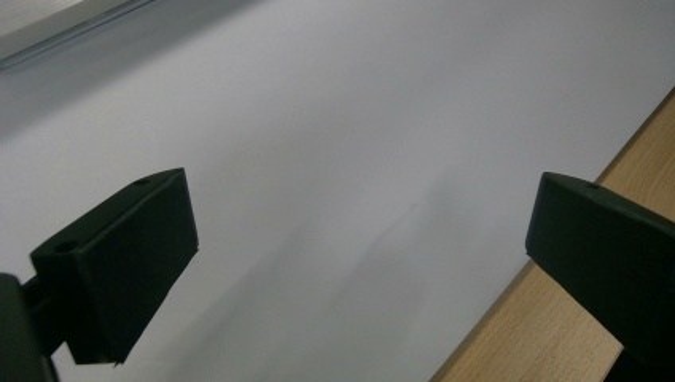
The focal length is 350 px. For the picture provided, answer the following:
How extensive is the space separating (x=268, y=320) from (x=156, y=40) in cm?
16.1

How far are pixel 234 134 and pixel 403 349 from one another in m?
0.112

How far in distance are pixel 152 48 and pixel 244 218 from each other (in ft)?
0.382

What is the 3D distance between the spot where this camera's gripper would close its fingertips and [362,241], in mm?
24

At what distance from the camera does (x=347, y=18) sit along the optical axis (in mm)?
198

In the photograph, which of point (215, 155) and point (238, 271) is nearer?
point (238, 271)

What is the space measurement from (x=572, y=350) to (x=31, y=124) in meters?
0.244

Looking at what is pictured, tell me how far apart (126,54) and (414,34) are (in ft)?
0.510

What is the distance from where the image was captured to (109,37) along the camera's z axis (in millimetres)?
185

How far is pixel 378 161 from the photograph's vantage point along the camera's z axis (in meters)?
0.150

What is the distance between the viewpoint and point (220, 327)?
115mm

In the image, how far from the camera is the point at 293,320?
117mm

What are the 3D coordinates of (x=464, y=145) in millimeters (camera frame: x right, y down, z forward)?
(58, -20, 156)

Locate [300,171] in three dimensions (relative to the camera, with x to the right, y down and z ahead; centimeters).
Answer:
(-1.5, -0.8, 14.7)

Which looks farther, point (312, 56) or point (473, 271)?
point (312, 56)

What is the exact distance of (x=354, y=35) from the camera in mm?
191

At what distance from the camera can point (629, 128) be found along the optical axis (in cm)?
16.4

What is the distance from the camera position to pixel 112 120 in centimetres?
15.8

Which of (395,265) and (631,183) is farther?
(631,183)

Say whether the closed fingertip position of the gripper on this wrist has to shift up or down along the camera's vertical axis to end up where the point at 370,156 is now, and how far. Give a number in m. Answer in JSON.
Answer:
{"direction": "up", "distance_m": 0.021}

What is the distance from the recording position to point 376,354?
113mm

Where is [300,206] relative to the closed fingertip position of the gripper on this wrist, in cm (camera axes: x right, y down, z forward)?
(-2.5, 0.0, 2.6)

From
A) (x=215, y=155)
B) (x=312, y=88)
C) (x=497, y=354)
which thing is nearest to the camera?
(x=497, y=354)

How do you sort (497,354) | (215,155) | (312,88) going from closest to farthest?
(497,354) < (215,155) < (312,88)

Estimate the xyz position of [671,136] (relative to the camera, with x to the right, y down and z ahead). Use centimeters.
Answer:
(17.3, -2.8, 17.7)

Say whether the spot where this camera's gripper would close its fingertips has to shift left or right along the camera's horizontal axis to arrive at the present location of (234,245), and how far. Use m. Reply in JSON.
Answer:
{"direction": "left", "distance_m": 0.049}

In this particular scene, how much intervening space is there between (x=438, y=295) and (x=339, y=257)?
38mm
